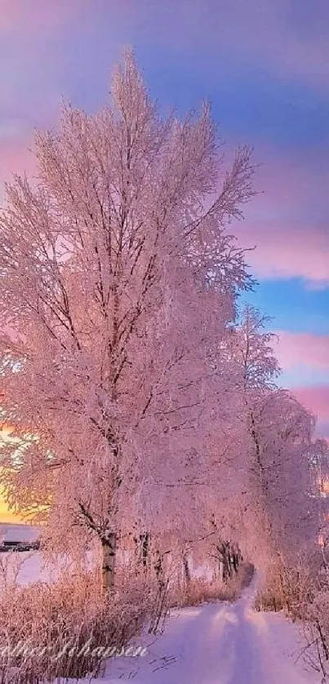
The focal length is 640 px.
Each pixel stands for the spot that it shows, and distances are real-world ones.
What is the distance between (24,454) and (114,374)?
5.95ft

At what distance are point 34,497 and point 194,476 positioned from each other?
2427 mm

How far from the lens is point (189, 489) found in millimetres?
9867

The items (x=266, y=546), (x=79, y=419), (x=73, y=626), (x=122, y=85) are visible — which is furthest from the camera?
(x=266, y=546)

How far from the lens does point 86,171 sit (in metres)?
10.1

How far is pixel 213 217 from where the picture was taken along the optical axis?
1023cm

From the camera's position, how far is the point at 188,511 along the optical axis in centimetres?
981

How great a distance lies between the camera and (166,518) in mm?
9641

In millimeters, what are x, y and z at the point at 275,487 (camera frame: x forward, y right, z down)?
(20516, 3536, 4641)

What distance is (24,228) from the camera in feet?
31.9

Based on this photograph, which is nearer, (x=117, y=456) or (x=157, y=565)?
(x=117, y=456)

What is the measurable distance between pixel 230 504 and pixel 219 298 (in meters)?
6.80

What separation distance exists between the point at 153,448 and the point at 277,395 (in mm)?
13419

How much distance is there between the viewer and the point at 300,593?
10.9m

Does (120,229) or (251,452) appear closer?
(120,229)

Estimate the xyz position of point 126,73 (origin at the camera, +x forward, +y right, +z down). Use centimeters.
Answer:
(1078, -64, -449)

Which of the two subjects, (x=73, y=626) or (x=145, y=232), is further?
(x=145, y=232)

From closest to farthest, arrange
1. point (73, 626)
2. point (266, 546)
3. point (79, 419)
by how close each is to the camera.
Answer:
point (73, 626) < point (79, 419) < point (266, 546)

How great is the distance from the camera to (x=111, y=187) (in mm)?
10359

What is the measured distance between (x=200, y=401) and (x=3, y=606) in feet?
12.3

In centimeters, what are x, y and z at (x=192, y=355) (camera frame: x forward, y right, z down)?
(959, 41, 20)

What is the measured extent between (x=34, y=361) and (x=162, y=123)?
4664mm

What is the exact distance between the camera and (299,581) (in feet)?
44.5
